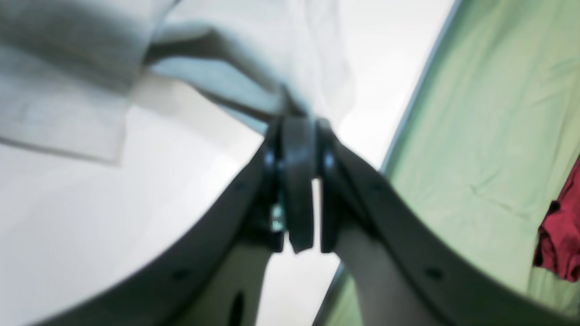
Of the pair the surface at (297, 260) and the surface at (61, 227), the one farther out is the surface at (297, 260).
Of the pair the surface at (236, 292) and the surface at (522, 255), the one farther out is the surface at (522, 255).
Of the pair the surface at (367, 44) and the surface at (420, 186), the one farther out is the surface at (420, 186).
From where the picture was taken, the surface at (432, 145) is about twenty-six centimetres away.
